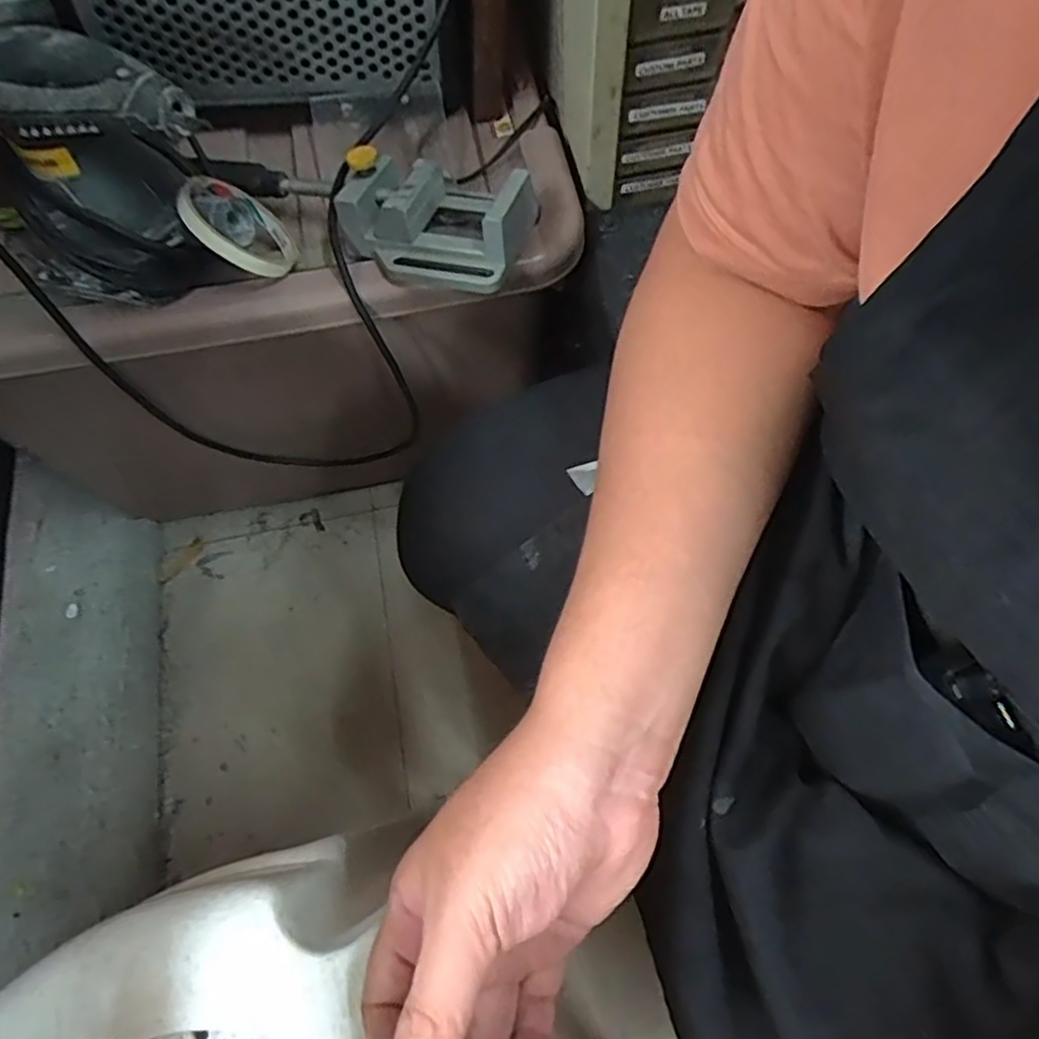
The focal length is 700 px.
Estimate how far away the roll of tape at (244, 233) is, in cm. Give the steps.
Edges: (181, 187), (292, 270)
Physical span ≈ 10.5 cm
Span in pixels = √((292 - 181)² + (270 - 187)²) = 139 px
Depth = focal length · physical span / span in pixels = 700 · 10.5 / 139 = 52.9 cm
